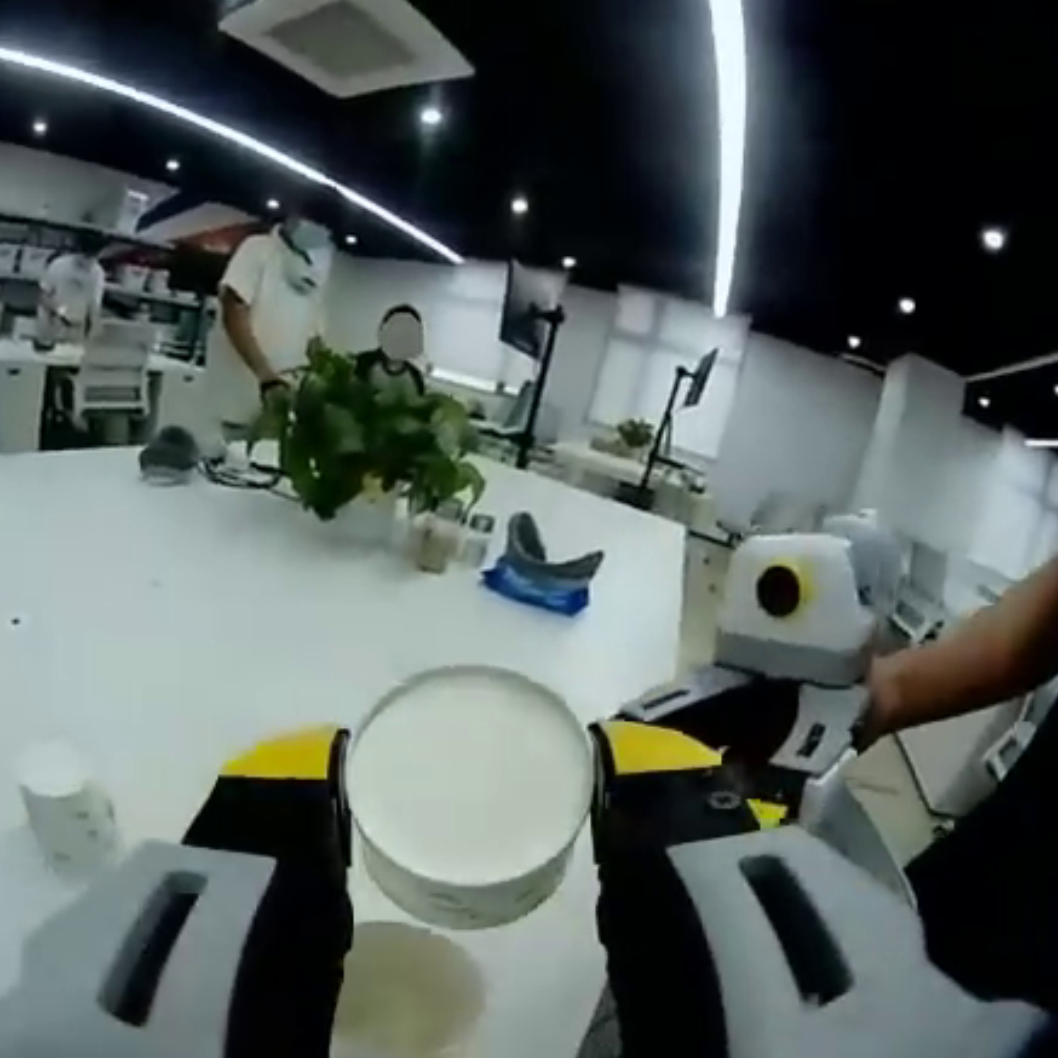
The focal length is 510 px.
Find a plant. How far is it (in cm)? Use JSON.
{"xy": [349, 439], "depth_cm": 73.0}
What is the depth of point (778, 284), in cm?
408.1
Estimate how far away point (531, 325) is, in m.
2.29
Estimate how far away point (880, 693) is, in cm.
18.1
